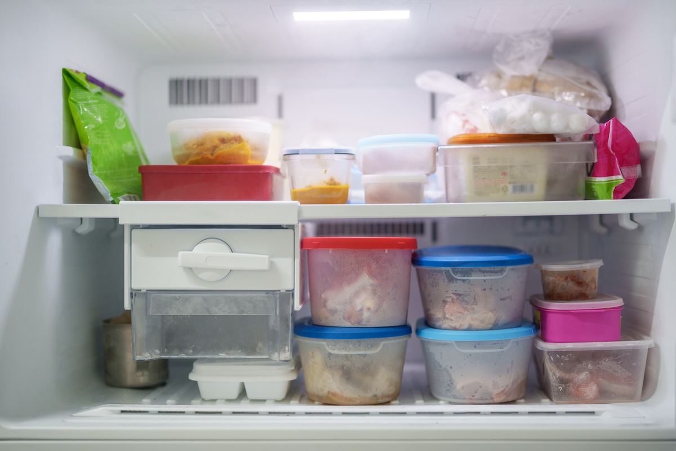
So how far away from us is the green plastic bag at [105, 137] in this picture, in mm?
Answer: 761mm
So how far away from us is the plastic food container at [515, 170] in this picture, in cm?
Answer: 70.3cm
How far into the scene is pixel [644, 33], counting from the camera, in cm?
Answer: 71.4cm
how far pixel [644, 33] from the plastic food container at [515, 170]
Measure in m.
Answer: 0.199m
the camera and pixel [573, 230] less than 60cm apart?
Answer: No
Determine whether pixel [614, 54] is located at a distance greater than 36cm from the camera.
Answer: Yes
